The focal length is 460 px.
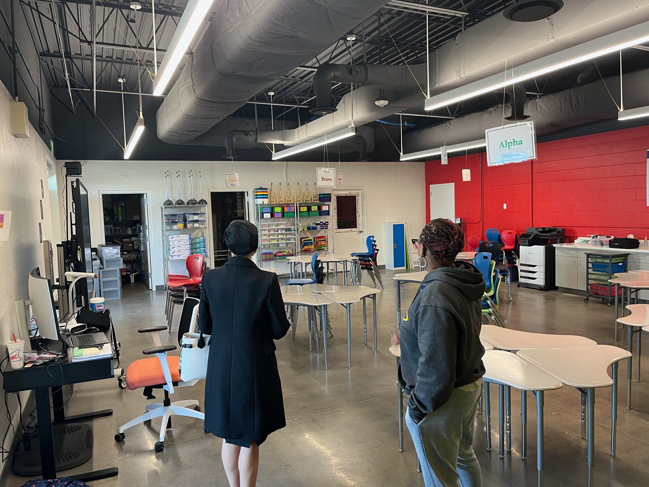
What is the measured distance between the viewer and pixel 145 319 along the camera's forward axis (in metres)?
7.58

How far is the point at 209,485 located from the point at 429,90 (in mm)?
5454

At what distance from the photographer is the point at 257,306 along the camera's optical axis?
7.59 ft

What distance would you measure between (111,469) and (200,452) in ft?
1.87

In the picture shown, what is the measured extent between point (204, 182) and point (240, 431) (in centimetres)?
939

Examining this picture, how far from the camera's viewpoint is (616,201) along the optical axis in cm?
860

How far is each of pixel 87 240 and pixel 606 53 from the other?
818cm

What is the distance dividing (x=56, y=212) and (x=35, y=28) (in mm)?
4357

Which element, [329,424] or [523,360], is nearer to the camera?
[523,360]

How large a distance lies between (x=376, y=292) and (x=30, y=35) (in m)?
5.42

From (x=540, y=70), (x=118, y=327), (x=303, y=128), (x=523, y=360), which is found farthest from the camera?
(x=303, y=128)

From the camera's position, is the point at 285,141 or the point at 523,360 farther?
the point at 285,141

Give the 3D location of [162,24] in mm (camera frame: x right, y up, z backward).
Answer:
(-2310, 3111, -6575)

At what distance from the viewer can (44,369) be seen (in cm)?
270

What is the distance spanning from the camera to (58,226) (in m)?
9.48

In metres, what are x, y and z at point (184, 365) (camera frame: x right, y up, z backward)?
(-0.91, -0.79, -2.99)

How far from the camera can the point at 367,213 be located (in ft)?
42.5

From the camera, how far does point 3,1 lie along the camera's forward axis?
410 centimetres

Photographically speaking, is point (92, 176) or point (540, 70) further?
point (92, 176)

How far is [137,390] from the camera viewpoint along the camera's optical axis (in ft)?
14.7

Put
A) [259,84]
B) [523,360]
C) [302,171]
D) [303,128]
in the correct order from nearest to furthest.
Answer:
[523,360] → [259,84] → [303,128] → [302,171]

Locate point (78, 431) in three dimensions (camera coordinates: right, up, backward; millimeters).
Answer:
(-1922, -1467, -3597)

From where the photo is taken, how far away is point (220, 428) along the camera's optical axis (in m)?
2.33
